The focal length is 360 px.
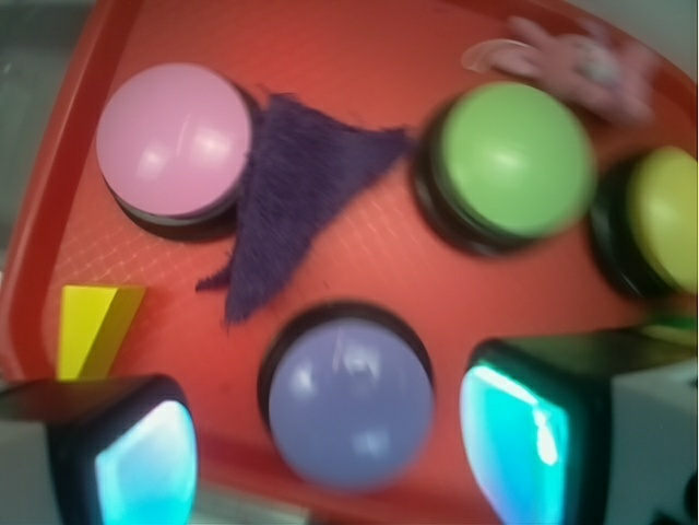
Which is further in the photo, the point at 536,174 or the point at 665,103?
the point at 665,103

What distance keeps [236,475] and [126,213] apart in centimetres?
14.2

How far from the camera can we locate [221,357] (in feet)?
0.604

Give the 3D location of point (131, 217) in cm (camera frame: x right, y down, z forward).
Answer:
(-10.2, -2.6, 18.0)

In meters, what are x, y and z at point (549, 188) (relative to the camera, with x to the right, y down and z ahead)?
(0.099, -0.036, 0.160)

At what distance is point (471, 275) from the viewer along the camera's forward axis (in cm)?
19.3

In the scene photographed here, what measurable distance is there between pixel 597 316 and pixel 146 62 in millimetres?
293

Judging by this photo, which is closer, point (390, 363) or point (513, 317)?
point (390, 363)

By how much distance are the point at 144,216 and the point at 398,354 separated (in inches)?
5.21

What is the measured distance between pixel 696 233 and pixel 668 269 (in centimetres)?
2.5

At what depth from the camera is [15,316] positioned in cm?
16.7

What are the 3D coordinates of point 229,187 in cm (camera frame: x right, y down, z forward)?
(-4.6, -3.6, 16.3)

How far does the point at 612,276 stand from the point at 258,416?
8.19 inches

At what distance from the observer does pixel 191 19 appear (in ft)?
0.646

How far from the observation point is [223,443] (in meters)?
0.180

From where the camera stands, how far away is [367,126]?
19.7cm

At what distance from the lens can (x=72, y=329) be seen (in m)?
0.156

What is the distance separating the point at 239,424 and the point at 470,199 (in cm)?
15.7

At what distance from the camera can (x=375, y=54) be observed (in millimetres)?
200

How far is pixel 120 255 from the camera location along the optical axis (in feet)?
0.606
